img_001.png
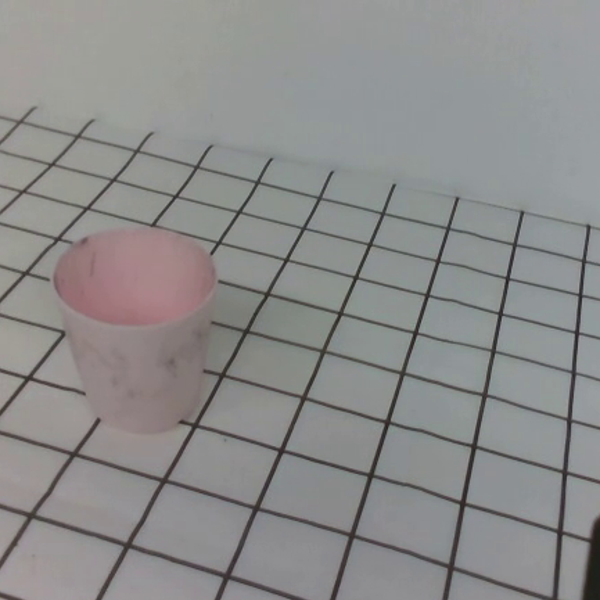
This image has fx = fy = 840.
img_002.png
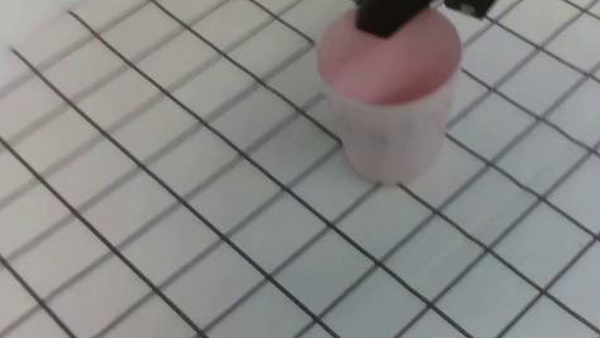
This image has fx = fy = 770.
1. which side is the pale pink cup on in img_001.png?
left
